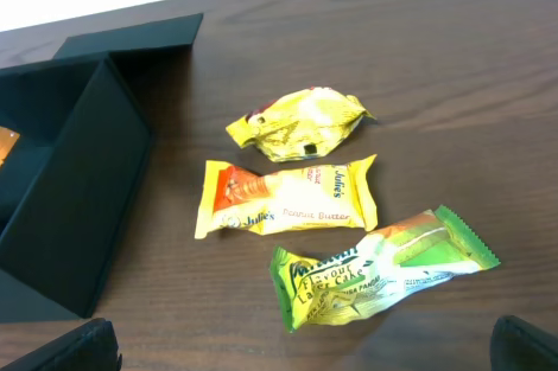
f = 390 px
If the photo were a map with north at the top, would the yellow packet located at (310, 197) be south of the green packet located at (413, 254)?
no
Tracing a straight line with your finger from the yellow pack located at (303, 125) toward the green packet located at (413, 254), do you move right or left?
right
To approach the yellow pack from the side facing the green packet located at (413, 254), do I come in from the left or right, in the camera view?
right
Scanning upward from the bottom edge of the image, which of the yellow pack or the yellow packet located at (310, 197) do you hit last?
the yellow pack
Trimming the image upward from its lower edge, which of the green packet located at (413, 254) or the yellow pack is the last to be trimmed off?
the yellow pack
